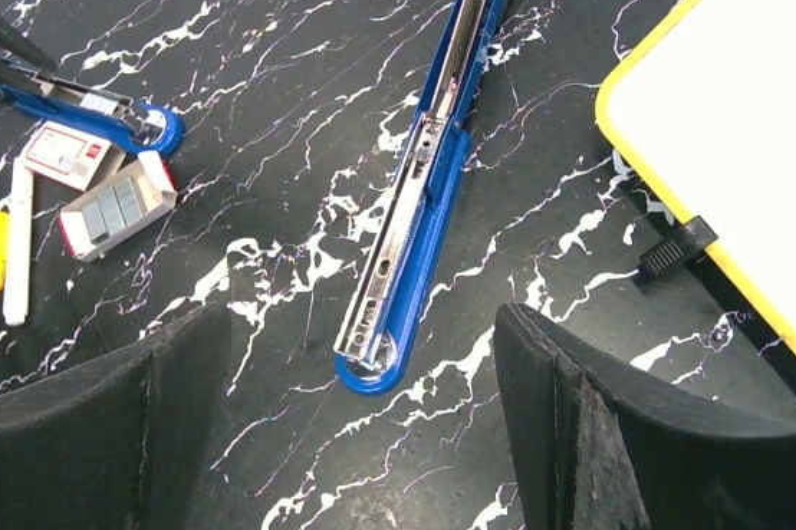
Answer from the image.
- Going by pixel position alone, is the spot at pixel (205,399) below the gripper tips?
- Yes.
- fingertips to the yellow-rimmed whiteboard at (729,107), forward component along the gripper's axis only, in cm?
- About 11.4cm.
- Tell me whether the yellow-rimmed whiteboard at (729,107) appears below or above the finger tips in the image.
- Above.
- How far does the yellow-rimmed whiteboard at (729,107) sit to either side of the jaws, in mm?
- Right: 153mm.
